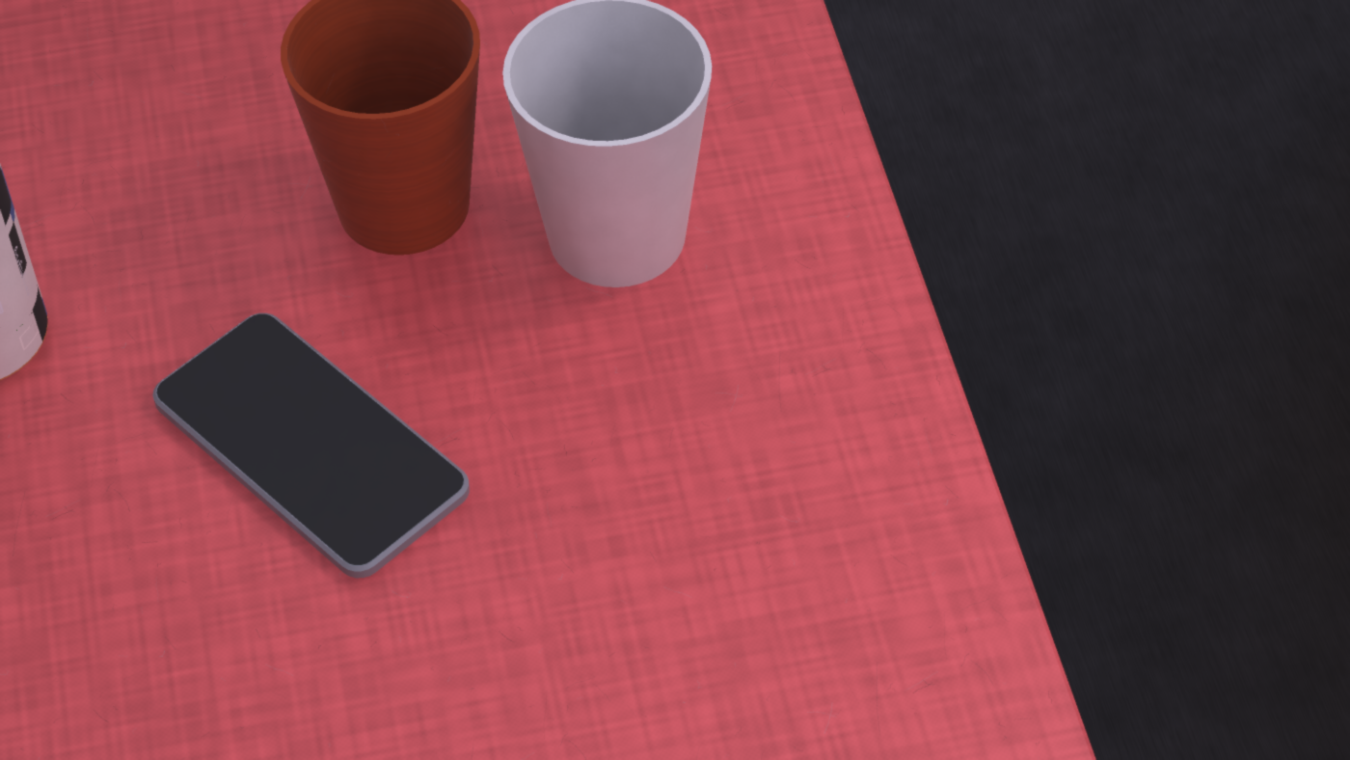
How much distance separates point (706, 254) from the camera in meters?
1.294

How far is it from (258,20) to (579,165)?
26.7cm

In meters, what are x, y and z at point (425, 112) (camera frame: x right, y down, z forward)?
(-0.108, -0.116, 1.213)

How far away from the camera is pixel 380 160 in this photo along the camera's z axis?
123.3 cm

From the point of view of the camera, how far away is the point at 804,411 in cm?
123.7

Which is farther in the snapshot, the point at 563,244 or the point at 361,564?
the point at 563,244

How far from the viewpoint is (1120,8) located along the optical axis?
2708 millimetres

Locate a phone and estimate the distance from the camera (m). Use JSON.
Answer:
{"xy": [311, 444], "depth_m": 1.221}

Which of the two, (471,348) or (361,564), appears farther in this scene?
(471,348)

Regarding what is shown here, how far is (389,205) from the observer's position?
126.4 centimetres

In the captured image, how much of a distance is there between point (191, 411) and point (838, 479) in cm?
28.6

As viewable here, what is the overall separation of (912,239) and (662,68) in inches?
50.87

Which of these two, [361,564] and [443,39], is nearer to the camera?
[361,564]

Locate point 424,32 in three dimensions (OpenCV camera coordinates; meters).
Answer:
(-0.114, -0.158, 1.275)

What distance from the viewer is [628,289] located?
128.2cm

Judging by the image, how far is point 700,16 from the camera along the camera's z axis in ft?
4.559

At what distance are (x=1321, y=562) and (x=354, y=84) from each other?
1254 mm

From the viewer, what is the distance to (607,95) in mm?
1280
